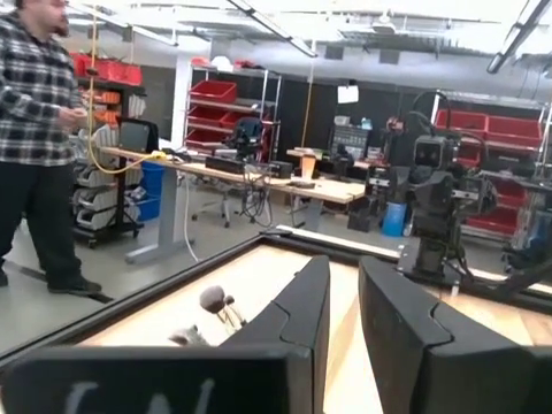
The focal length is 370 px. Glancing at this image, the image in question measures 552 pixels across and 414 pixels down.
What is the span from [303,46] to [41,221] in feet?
13.456

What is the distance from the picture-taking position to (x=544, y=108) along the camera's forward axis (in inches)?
156.83

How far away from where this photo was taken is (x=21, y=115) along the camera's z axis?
1839 millimetres

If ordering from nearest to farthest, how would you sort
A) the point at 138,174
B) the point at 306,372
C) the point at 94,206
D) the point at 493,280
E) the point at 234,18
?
the point at 306,372, the point at 493,280, the point at 94,206, the point at 138,174, the point at 234,18

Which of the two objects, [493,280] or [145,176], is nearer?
[493,280]

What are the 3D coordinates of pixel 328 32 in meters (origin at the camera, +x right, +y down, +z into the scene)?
(0.715, -2.357, 4.999)

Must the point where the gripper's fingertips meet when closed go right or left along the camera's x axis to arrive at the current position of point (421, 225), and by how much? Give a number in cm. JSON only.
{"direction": "right", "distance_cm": 26.4}

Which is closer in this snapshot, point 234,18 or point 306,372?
point 306,372

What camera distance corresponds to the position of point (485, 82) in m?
4.375

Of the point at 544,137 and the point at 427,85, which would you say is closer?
the point at 544,137

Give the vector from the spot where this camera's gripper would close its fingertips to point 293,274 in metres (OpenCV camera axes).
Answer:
(0.015, 0.107, 0.597)

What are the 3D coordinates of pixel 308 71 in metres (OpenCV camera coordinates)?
(0.456, -1.839, 5.064)

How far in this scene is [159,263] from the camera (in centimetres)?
289.3

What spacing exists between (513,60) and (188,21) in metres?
4.318

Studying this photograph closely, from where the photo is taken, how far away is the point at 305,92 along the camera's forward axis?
15.978 ft

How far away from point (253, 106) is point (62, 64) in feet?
10.333

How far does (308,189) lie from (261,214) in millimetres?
1819

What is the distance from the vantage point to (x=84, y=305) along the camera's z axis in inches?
86.41

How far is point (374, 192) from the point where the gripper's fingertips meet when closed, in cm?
53.2

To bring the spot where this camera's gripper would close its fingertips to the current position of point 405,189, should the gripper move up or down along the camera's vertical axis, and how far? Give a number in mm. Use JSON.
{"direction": "up", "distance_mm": 47}

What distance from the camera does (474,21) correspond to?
393.3 cm

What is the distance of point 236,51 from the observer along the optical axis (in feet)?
17.556

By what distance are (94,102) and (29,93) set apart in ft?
3.146

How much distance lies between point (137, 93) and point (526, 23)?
369.9 cm

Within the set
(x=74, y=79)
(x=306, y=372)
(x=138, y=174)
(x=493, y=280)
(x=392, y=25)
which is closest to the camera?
(x=306, y=372)

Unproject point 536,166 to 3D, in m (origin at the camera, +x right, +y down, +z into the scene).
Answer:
(2.665, -0.419, 3.556)

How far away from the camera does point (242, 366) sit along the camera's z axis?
3.5 cm
